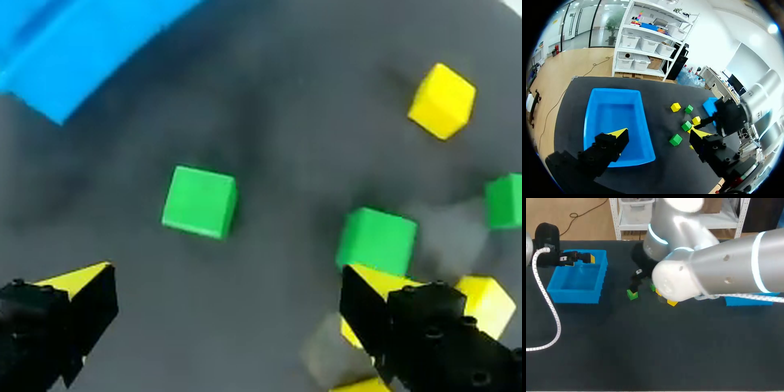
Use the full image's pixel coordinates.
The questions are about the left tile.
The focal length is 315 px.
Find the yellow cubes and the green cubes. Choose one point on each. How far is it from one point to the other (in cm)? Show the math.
Yellow cubes: at (441, 100), depth ~ 15.2 cm
Green cubes: at (197, 199), depth ~ 14.9 cm
Difference in the image plane ~ 14.6 cm
Depth difference = 15.2 - 14.9 = 0.3 cm
Total distance = sqrt(difference in the image plane**2 + depth difference**2) = sqrt(14.6**2 + 0.3**2) = 14.6 cm
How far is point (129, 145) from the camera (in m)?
0.19
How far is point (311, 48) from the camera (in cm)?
20.0
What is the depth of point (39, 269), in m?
0.17
